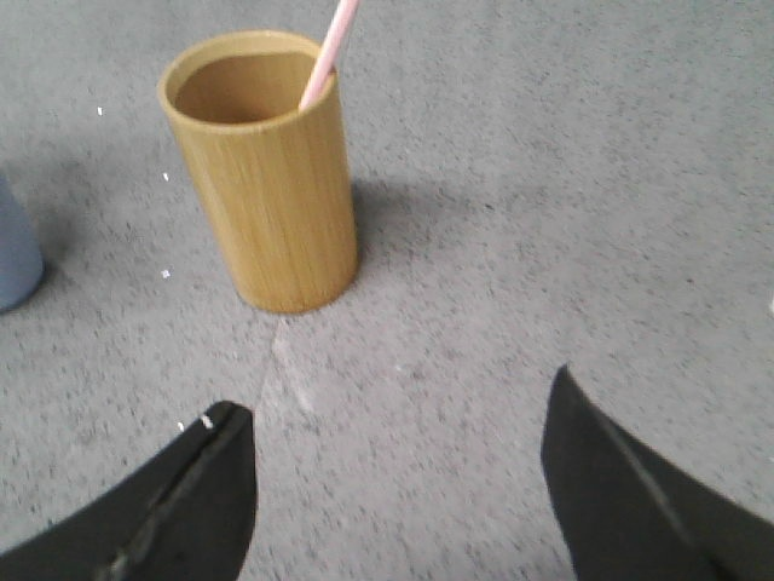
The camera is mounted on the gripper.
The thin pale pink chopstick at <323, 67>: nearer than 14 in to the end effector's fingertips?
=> yes
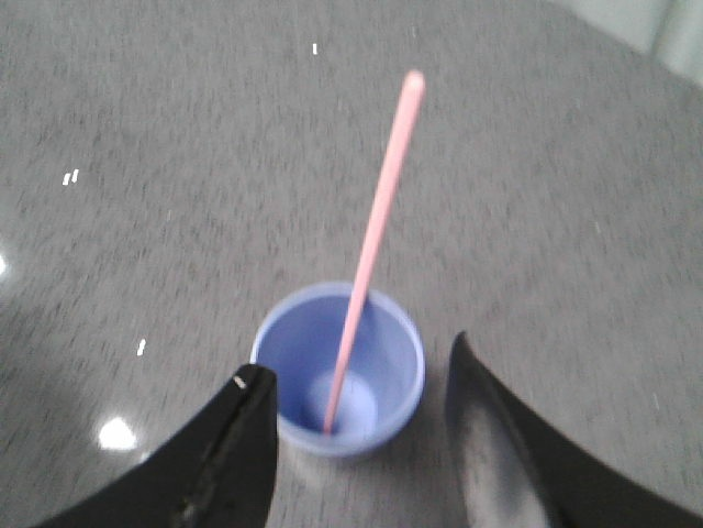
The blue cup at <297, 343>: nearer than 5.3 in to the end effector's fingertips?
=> no
